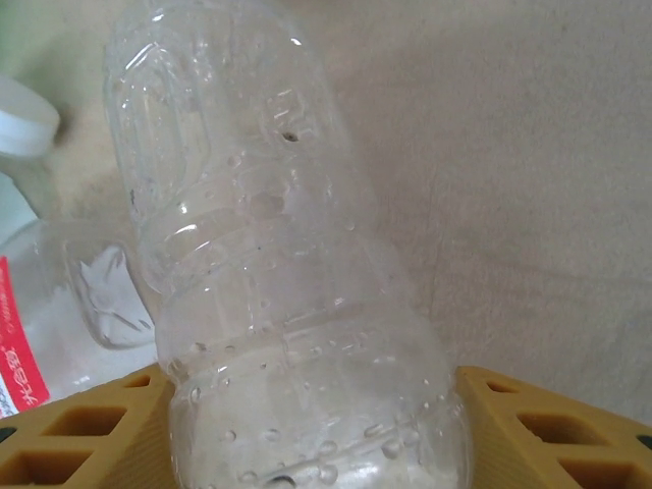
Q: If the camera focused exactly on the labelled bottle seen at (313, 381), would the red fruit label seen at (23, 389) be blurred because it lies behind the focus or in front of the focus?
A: behind the focus
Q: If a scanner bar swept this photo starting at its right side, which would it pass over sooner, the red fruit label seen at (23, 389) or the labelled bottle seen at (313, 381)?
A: the labelled bottle
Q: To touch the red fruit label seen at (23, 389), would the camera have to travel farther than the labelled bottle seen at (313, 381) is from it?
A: yes
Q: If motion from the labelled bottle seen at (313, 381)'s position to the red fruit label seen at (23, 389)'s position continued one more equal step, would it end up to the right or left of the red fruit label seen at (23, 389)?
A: left
